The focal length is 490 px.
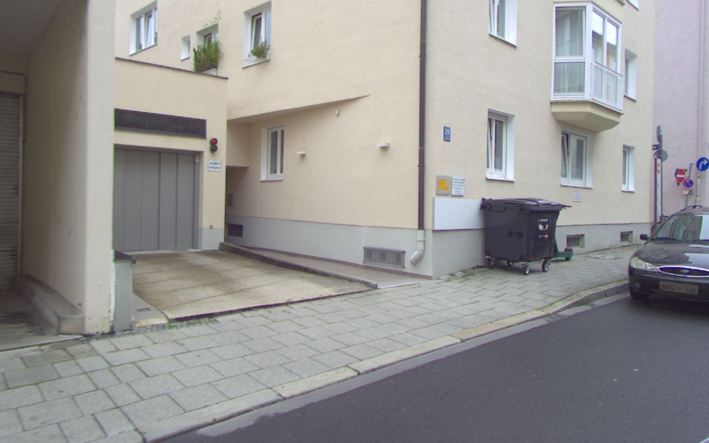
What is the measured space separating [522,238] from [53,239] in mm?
7575

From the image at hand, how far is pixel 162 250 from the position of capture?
1043cm

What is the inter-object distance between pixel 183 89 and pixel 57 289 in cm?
583

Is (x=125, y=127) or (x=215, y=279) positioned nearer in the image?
(x=215, y=279)

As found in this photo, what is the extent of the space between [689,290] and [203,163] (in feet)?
29.9

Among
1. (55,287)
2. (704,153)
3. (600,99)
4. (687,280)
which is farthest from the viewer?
(704,153)

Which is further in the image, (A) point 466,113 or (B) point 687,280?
(A) point 466,113

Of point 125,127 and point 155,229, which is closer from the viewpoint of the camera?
point 125,127

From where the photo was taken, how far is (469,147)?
939 cm

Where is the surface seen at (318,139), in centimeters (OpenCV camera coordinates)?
(-82, -178, 1091)

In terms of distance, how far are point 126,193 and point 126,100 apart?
1881 mm

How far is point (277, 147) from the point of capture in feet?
42.2

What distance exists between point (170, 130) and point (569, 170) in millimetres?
9861

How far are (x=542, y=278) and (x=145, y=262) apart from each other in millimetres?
7047

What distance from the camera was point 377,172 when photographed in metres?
9.54

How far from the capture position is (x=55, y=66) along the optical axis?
604cm

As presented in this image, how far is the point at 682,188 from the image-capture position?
22.6 metres

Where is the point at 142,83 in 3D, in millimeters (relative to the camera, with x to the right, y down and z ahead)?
(-4427, -2763, 9871)

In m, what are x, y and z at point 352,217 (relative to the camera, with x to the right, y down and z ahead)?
(-0.05, -0.09, 10.05)

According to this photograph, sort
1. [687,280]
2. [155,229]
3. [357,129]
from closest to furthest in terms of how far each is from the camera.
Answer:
[687,280]
[357,129]
[155,229]

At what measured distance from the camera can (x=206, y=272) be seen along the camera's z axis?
805 centimetres

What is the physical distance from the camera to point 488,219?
970 cm

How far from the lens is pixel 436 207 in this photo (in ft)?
28.5
